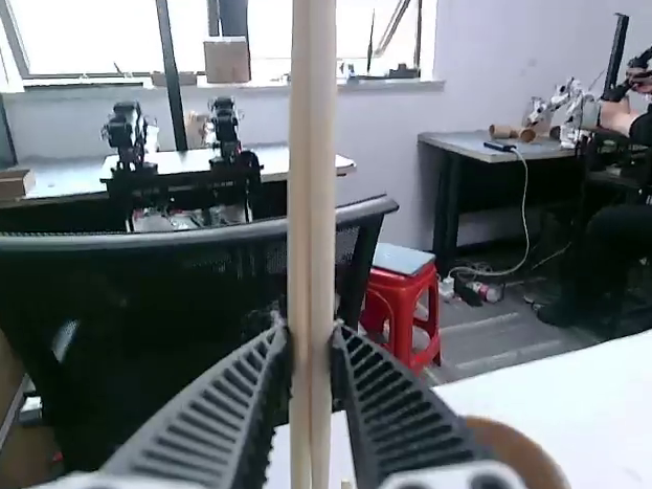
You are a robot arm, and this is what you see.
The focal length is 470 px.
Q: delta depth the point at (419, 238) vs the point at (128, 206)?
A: Approximately 3.4 feet.
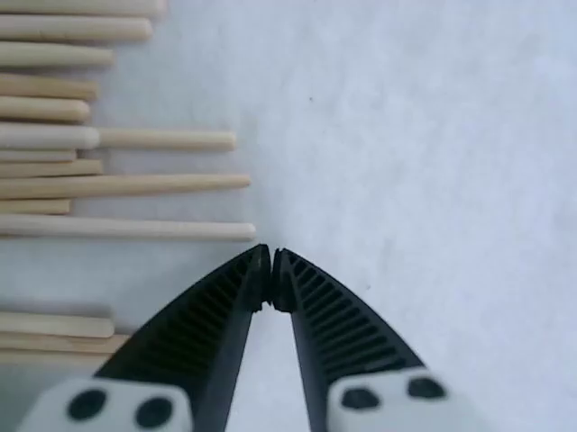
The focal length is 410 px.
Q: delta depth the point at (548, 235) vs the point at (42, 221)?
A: Approximately 0.1 feet.
